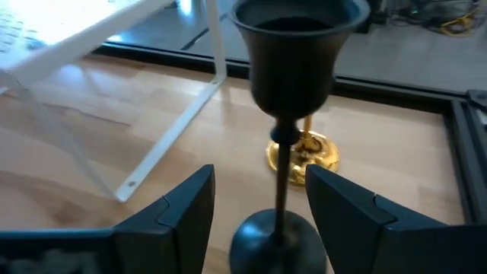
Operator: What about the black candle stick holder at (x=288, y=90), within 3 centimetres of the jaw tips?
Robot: No
